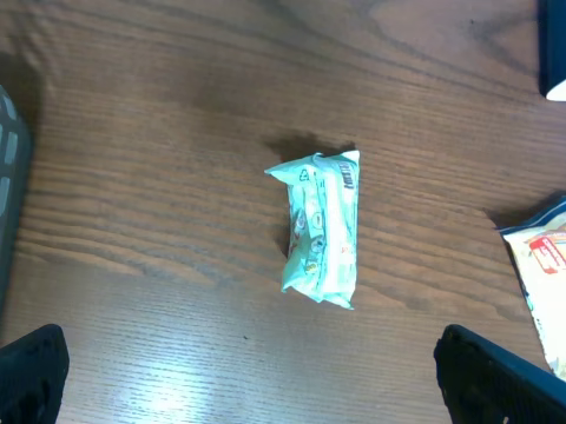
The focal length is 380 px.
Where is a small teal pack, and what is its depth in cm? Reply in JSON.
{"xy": [320, 177], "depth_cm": 28.1}
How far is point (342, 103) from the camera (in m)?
0.329
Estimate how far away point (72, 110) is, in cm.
31.6
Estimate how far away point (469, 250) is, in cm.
32.8
